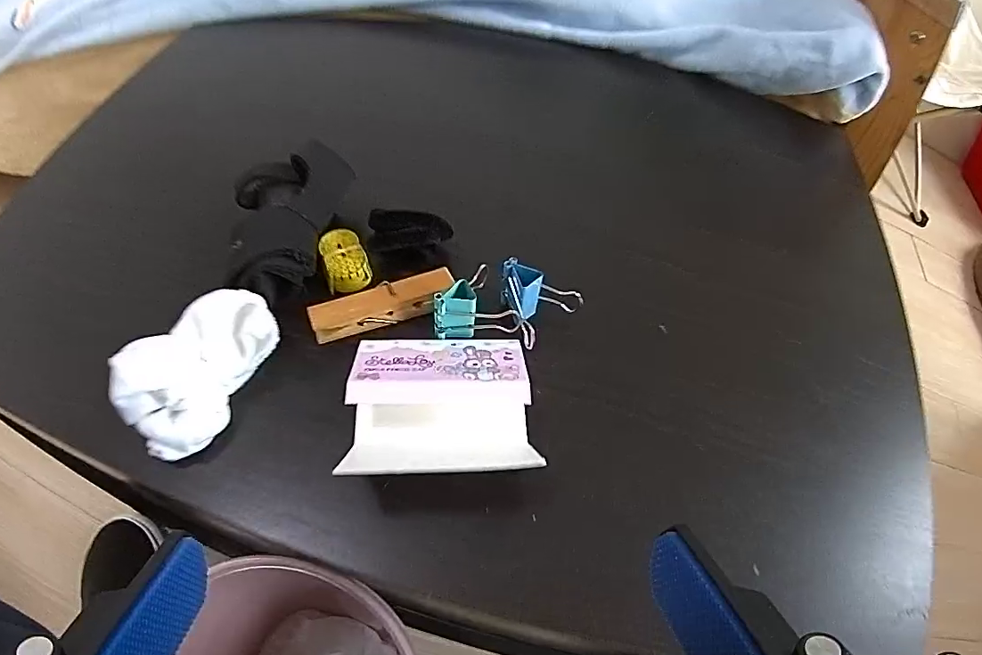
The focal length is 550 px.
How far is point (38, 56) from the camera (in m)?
0.48
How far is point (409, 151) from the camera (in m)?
0.28
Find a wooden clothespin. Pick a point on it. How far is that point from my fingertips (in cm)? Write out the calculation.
Where the fingertips would meet: pixel (428, 534), depth: about 12.9 cm
Wooden clothespin: pixel (368, 310), depth: about 21.7 cm
Ahead = object depth - fingertip depth = 21.7 - 12.9 = 8.8 cm
Right of the fingertips: about -2.3 cm
Down from the fingertips: about -6.6 cm
Distance = sqrt(ahead^2 + right^2 + down^2) = sqrt(8.8^2 + (-2.3)^2 + (-6.6)^2) = 11.2 cm
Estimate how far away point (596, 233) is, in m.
0.25
